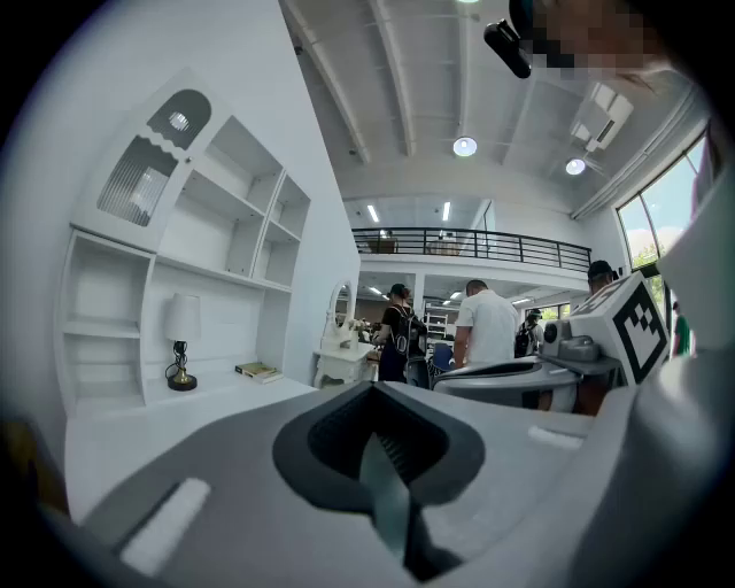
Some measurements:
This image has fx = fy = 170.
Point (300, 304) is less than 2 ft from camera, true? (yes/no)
no
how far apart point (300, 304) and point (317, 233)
About 2.3 ft, straight-line.
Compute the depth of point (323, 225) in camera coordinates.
5.3 ft.
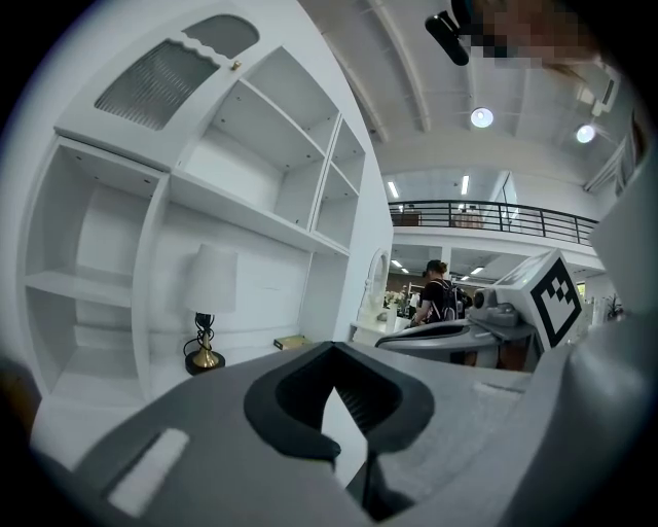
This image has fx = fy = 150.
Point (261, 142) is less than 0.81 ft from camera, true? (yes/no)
no
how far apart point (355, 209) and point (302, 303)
About 1.9 ft, straight-line.
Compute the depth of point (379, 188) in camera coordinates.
5.5 ft.
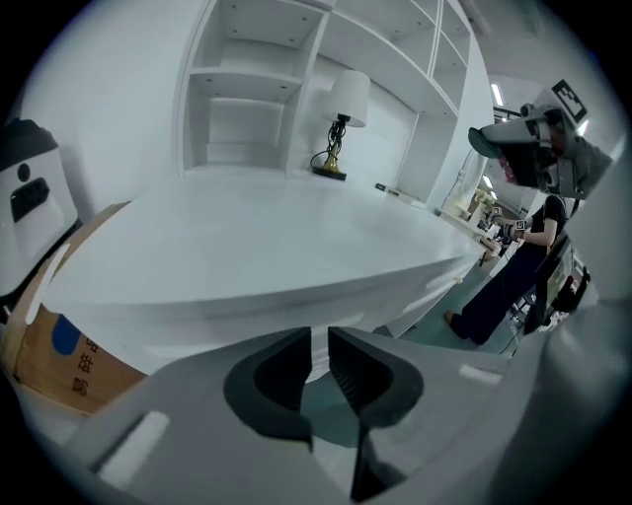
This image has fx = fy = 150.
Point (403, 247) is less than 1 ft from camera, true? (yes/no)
yes
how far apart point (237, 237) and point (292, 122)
About 1.2 ft, straight-line.
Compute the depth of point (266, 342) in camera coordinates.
0.2 ft.
